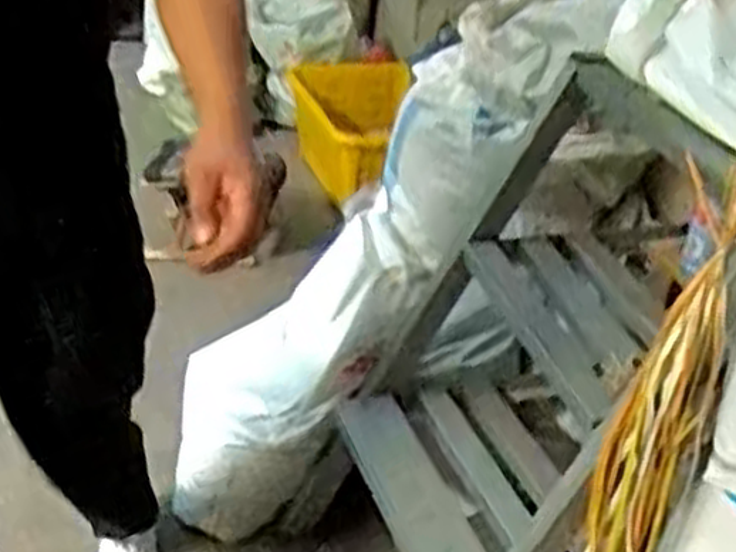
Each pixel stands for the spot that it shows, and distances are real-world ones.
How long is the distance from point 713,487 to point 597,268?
23.75 inches

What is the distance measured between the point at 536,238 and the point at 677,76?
0.46 m

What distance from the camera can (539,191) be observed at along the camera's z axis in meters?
1.69

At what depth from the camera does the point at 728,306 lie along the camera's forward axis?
117.7cm

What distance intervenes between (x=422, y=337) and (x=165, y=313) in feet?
3.60

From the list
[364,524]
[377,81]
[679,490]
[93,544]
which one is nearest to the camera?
[679,490]

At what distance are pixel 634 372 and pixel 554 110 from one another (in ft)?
1.56

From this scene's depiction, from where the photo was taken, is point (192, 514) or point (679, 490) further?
point (192, 514)

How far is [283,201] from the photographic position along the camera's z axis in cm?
269.6

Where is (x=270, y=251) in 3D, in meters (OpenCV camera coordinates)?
(-0.246, -0.062, 2.705)

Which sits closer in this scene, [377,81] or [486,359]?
[486,359]

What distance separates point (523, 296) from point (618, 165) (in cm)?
27.1

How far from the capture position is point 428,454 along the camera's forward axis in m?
1.78

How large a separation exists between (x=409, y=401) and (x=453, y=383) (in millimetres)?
84

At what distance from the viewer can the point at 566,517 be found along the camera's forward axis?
128.6 centimetres

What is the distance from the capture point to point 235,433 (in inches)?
68.73

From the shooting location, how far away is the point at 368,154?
2.61 metres

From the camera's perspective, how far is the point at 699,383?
1.19 metres

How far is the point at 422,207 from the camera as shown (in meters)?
1.86

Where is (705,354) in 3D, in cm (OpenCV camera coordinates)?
(39.4, 9.2, 118.1)

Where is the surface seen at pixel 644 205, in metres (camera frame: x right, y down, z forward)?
(0.490, -0.126, 1.817)

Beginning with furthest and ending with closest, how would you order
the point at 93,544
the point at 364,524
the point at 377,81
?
the point at 377,81 → the point at 364,524 → the point at 93,544
